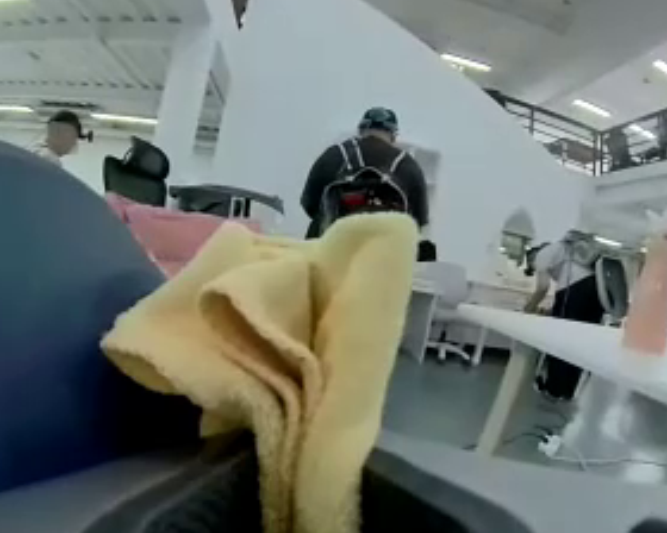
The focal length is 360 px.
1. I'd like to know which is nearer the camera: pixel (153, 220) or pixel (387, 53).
Pixel (153, 220).
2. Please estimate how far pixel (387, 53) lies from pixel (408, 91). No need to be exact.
0.5 metres.
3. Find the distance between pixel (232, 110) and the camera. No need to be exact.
3.2 metres.
